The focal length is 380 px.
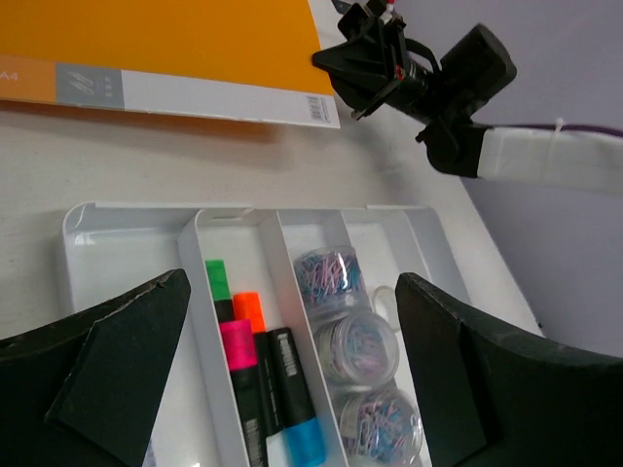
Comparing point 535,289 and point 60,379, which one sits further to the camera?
point 535,289

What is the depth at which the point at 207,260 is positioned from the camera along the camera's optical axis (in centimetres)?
29.0

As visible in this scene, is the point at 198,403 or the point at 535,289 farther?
the point at 535,289

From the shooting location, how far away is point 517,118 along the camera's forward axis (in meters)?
0.646

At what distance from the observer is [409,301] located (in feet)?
0.432

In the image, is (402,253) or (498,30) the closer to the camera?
(402,253)

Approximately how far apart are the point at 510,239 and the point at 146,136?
2.105 feet

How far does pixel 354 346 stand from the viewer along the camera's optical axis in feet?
1.018

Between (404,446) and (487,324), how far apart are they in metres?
0.253

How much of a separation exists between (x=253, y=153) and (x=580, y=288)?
60.5 centimetres

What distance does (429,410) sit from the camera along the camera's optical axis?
11.1cm

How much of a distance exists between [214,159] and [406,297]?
10.56 inches

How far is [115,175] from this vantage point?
292mm

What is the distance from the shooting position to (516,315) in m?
0.604

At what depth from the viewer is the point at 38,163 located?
0.262m

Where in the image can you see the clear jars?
(328, 277)

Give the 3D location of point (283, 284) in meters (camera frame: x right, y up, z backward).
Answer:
(-0.017, -0.040, -0.325)

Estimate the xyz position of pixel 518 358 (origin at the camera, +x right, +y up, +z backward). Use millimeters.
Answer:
(37, -21, -65)
